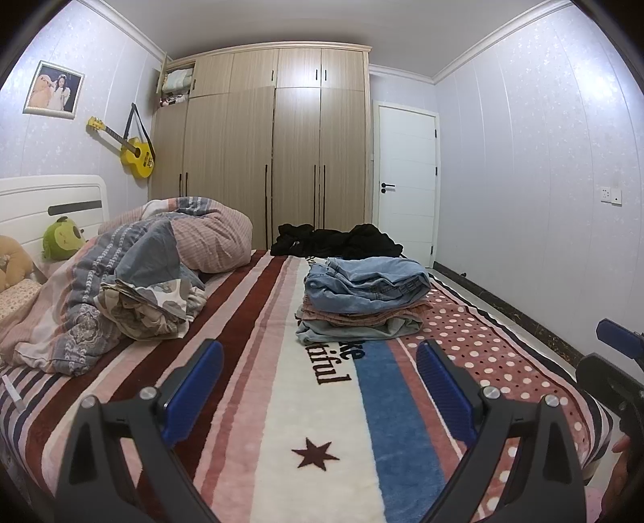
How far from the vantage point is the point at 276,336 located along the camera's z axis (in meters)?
0.478

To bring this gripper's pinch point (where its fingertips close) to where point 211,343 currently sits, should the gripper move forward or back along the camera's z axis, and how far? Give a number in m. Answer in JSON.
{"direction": "back", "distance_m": 0.022}

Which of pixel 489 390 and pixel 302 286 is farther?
pixel 302 286

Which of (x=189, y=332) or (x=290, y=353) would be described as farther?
(x=189, y=332)

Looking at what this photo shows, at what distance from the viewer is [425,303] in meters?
0.501

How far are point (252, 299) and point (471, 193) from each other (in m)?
2.398

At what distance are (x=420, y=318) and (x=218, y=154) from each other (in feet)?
7.029

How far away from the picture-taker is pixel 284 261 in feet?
3.607

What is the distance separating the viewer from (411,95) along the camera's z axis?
2.358 m

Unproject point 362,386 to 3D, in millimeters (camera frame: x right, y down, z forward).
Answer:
(63, 171, 333)

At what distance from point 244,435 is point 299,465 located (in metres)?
0.078

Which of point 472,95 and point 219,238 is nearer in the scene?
point 219,238

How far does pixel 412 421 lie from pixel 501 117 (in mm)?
2387

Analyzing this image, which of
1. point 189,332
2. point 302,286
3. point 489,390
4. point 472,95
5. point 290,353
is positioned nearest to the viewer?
point 489,390

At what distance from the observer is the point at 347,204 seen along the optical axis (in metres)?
2.150

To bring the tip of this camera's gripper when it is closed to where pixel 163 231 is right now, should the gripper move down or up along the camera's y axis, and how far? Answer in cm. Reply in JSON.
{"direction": "up", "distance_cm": 12.7}

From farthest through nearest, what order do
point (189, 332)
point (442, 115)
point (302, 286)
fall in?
point (442, 115), point (302, 286), point (189, 332)

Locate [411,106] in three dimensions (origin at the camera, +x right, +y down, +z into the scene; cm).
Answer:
(112.3, -202.1, 240.1)

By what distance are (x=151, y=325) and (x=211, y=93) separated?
231.4cm

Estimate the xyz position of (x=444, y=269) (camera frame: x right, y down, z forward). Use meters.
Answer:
(1.491, -0.007, 2.715)

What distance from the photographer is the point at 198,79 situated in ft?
5.413

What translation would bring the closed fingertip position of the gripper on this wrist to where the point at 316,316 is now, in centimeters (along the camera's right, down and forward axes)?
(-0.7, 5.7, 36.3)

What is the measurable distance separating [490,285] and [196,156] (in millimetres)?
2977

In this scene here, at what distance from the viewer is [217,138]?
186.6 centimetres

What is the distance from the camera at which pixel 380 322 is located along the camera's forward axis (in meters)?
0.486

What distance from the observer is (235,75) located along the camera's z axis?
169.1 centimetres

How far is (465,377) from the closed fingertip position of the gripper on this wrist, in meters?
0.078
